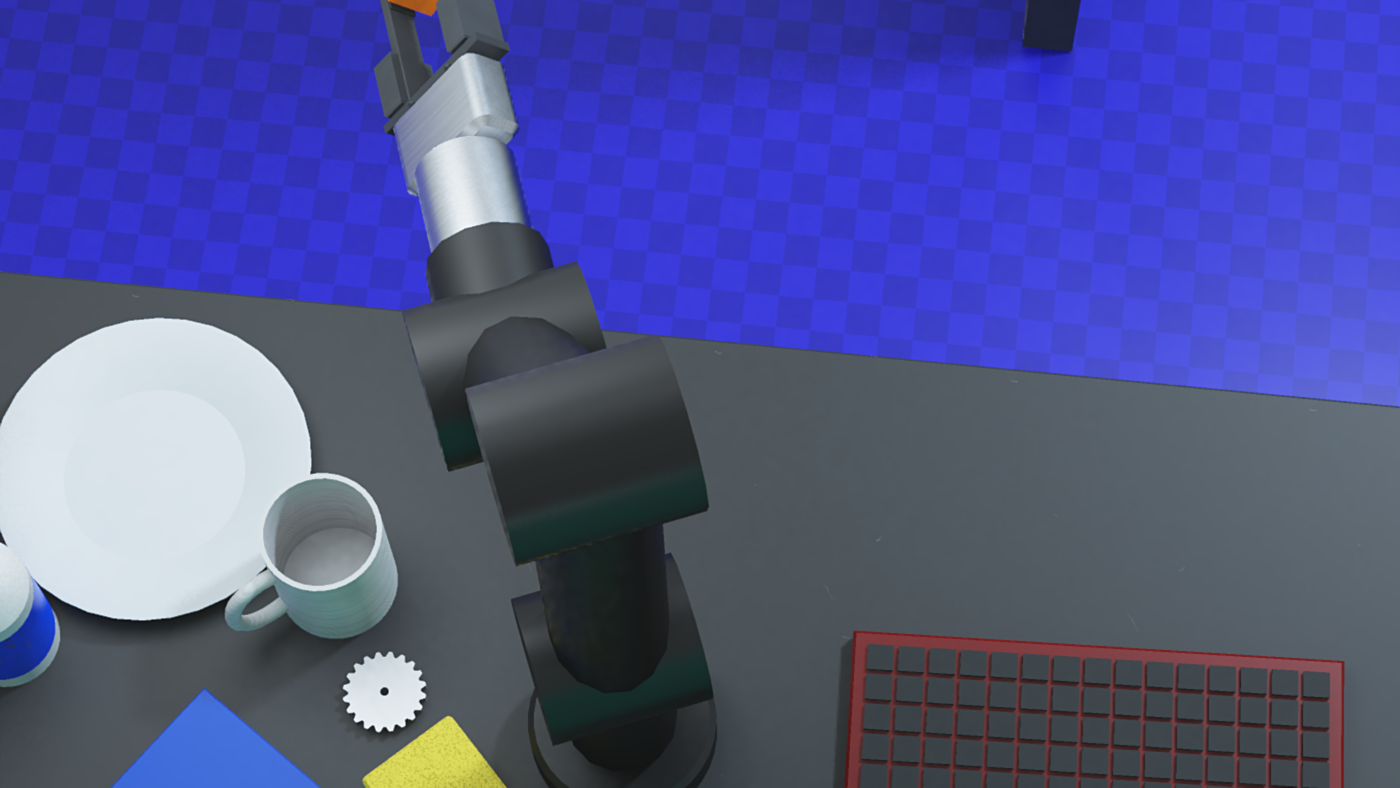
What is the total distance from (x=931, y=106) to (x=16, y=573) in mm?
1254

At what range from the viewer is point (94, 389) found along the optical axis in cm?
221.8

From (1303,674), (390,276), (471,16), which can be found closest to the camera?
(471,16)

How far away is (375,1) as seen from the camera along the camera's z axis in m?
3.153

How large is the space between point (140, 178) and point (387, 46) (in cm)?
25.1

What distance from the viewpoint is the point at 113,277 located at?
10.033 feet

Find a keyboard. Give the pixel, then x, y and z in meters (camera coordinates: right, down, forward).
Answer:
(1087, 716), at (0.236, 0.196, 2.121)

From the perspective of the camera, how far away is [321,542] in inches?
85.91

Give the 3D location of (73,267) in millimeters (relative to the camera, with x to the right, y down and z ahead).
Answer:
(-551, -111, 3062)

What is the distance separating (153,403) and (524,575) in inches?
10.44

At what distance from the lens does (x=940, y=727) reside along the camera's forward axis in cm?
211.7

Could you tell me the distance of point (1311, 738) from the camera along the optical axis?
2110mm

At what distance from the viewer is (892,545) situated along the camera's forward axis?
2.178 m

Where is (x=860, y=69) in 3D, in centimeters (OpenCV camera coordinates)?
(14.4, -29.1, 311.9)

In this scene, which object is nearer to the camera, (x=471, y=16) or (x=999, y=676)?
(x=471, y=16)

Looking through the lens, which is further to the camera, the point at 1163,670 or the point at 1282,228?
the point at 1282,228

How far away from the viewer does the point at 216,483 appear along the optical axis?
7.211 ft

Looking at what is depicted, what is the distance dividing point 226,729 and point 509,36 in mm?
1152

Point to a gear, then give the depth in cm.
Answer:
(378, 682), 214.4 cm
